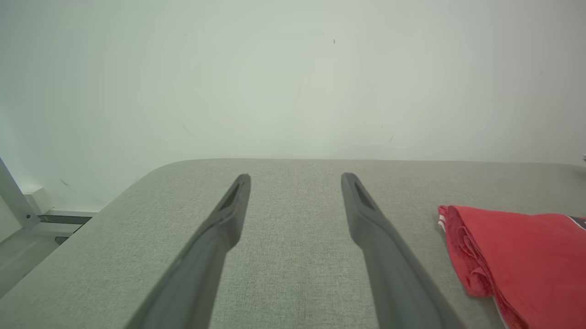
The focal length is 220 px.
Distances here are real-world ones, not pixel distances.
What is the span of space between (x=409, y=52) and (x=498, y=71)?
0.829 ft

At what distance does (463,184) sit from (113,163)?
2.996 feet

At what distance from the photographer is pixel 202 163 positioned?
1.626 ft

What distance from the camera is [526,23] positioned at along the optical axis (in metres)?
0.51

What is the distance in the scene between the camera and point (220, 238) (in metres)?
0.08

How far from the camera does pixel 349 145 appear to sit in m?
0.65

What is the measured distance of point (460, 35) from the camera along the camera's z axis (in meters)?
0.53

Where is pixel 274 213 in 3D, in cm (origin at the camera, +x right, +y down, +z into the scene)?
(-2.6, 5.4, 31.2)

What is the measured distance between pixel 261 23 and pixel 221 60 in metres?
0.13

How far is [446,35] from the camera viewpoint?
0.53 meters

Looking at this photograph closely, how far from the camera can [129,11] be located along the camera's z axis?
1.673ft

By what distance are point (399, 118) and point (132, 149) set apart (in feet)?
2.58

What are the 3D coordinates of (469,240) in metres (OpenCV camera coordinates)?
(0.190, 0.071, 0.233)

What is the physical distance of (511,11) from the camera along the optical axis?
0.50 m

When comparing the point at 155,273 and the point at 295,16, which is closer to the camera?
the point at 155,273

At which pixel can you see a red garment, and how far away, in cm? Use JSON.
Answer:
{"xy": [517, 256], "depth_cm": 21.0}
